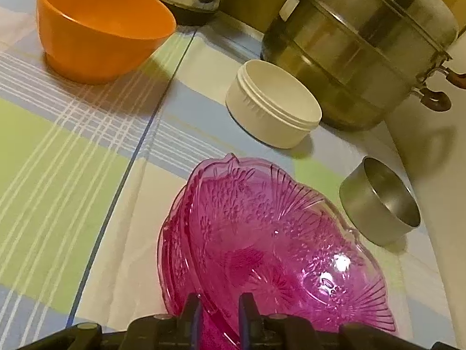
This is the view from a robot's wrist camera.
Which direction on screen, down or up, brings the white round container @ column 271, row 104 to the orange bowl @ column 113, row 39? up
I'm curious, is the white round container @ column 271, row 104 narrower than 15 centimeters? yes
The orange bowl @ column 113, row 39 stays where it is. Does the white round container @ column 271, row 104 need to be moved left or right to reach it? left
